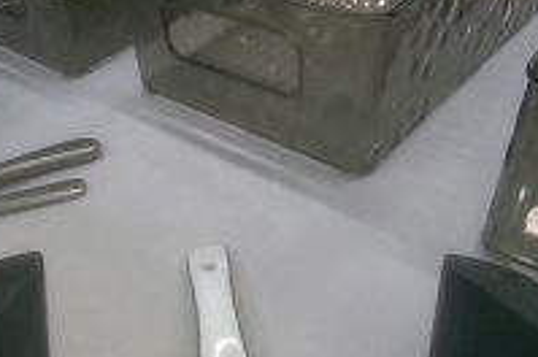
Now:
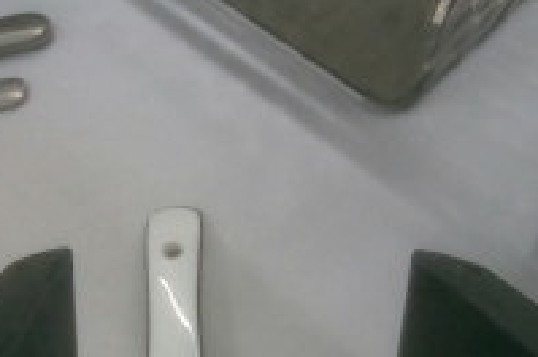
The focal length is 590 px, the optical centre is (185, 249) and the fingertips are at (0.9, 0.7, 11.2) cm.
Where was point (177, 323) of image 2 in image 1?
[219, 312]
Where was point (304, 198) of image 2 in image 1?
[302, 234]
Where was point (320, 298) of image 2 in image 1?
[325, 295]
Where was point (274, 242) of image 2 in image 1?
[284, 262]
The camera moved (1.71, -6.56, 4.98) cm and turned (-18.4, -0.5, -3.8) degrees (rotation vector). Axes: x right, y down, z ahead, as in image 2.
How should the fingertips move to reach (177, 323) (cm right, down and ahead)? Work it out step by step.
In image 1: (219, 312)
Lens distortion: small
Corrected for the turn = (219, 312) rotated by (18.4, 0.5, 3.8) degrees = (227, 123)
Parallax in y = 123 - 323 = -200 px
Pixels from centre = 123 - 249 = -126 px
Depth = (focal length * move down - pixels from centre * move ahead) / parallax = (590 * (-6.56) - (-126) * 4.98) / (-200) = (-3870.4 - (-627.48)) / (-200) = -3242.92 / (-200) = 16.2 cm
Right of the camera = (x - centre x) * depth / focal length = (177 - 185) * 16.2 / 590 = -0.2 cm
Down from the camera = (y - centre y) * depth / focal length = (323 - 249) * 16.2 / 590 = 2.0 cm
Offset = (right, down, depth) - fingertips = (-0.2, 2.0, 16.2) - (0.9, 0.7, 11.2) = (-1.1, 1.3, 5.0) cm
Between the fingers? no
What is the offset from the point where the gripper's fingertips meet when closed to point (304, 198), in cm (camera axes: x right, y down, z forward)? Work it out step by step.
In image 1: (302, 234)
Lens distortion: small
Corrected for the turn = (302, 234) rotated by (18.4, 0.5, 3.8) degrees = (322, 45)
Parallax in y = 45 - 198 = -153 px
Pixels from centre = 45 - 249 = -204 px
Depth = (focal length * move down - pixels from centre * move ahead) / parallax = (590 * (-6.56) - (-204) * 4.98) / (-153) = (-3870.4 - (-1015.92)) / (-153) = -2854.48 / (-153) = 18.7 cm
Right of the camera = (x - centre x) * depth / focal length = (304 - 185) * 18.7 / 590 = 3.8 cm
Down from the camera = (y - centre y) * depth / focal length = (198 - 249) * 18.7 / 590 = -1.6 cm
Offset = (right, down, depth) - fingertips = (3.8, -1.6, 18.7) - (0.9, 0.7, 11.2) = (2.9, -2.3, 7.5) cm
Between the fingers? no
